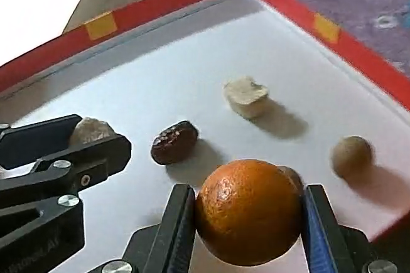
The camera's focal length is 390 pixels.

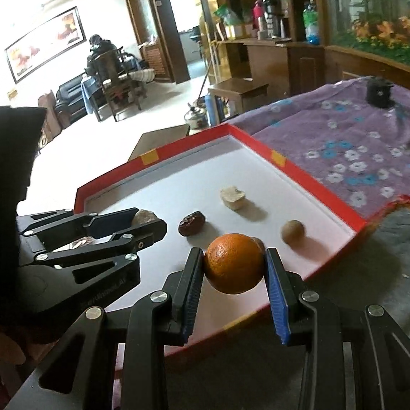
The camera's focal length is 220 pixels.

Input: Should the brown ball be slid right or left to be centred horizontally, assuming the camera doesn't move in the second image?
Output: left
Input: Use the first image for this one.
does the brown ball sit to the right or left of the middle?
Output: right
